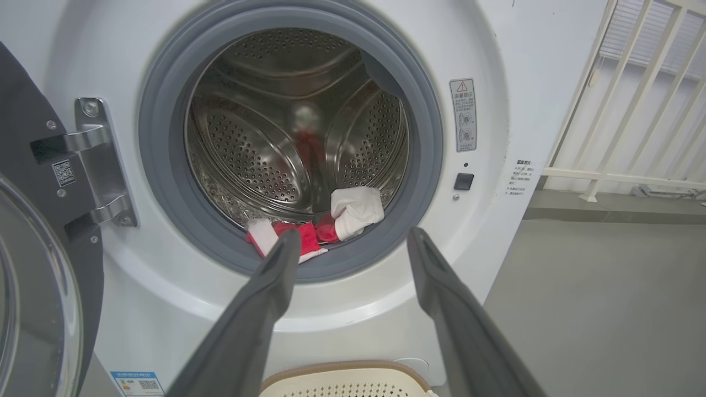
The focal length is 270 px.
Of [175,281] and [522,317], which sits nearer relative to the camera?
[175,281]

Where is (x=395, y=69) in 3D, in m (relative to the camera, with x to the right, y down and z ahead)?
(0.043, -0.149, 0.273)

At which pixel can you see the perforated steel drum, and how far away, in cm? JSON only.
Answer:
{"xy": [287, 121], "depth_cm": 63.4}

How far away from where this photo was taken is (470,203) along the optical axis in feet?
1.20

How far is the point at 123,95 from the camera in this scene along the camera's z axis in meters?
0.25

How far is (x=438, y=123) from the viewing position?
0.31m

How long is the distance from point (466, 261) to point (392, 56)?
290 millimetres

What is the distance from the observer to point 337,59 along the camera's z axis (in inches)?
22.33

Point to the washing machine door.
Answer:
[38,286]

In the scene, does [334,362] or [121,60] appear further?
[334,362]

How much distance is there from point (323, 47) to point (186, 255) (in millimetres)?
476

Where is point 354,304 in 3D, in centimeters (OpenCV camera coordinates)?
(0.1, 14.3, 42.5)

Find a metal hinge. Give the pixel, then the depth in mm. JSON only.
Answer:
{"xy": [99, 160], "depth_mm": 261}

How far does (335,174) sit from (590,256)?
121.4 cm

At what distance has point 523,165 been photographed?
0.33 metres

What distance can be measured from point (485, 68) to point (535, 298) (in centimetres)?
89.3

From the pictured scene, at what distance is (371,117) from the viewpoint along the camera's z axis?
0.62m

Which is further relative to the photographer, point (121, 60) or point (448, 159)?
point (448, 159)

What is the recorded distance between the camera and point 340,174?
2.255 feet

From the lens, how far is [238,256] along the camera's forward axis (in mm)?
357
